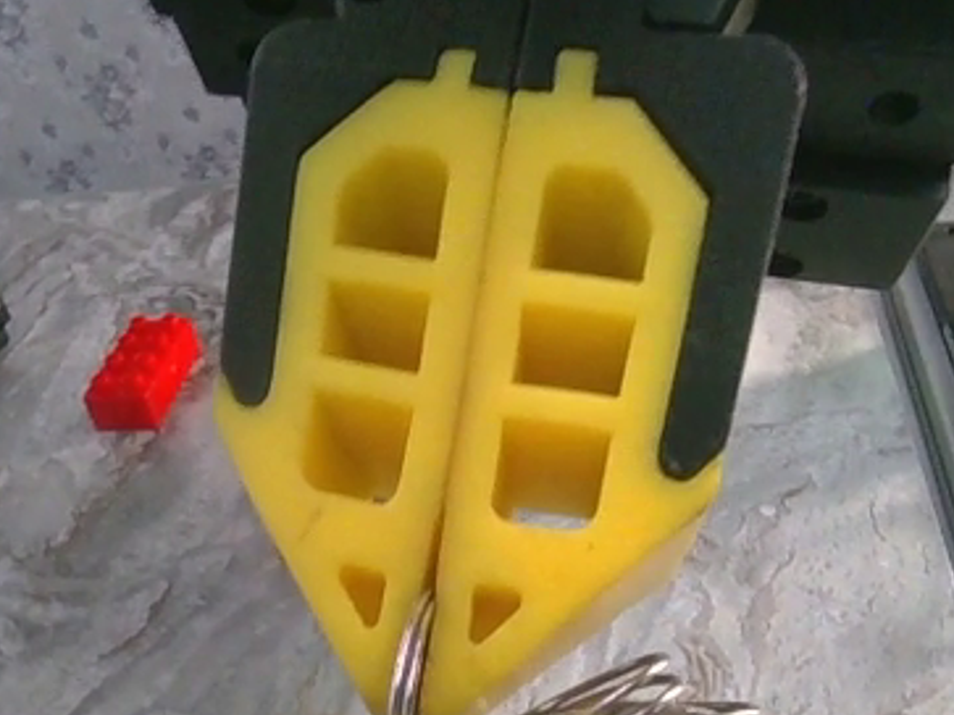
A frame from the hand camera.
**In the real world, how wide is the studded red block? Measure in millimetres.**
34

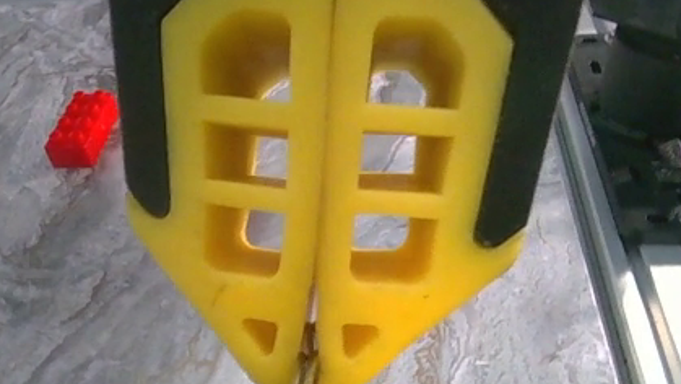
**In the real world, how wide is the red block? Measure in millimetres.**
36

